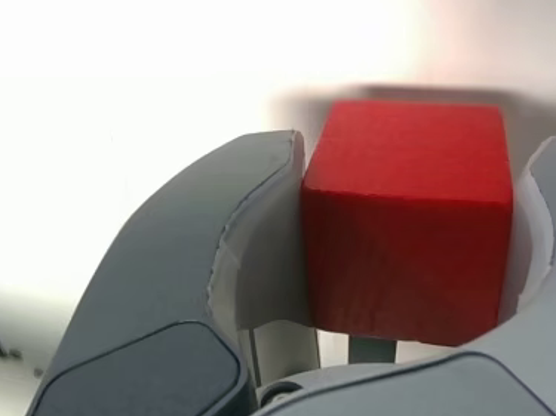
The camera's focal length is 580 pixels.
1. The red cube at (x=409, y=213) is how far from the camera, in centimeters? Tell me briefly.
The z-distance from the camera to the red cube at (x=409, y=213) is 10.4 cm.
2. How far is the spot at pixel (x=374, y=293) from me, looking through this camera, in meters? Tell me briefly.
The camera is separated from the spot at pixel (x=374, y=293) by 0.116 m.
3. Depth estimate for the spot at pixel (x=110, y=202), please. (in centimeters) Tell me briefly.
The depth of the spot at pixel (x=110, y=202) is 20.8 cm.
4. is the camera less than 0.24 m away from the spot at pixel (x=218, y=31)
yep
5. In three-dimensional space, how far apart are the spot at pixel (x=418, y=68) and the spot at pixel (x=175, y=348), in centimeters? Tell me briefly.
Straight-line distance, the spot at pixel (x=418, y=68) to the spot at pixel (x=175, y=348): 10.5 cm.
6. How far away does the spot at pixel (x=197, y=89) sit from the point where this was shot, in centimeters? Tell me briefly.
From the viewpoint of this photo, the spot at pixel (x=197, y=89) is 17.0 cm away.
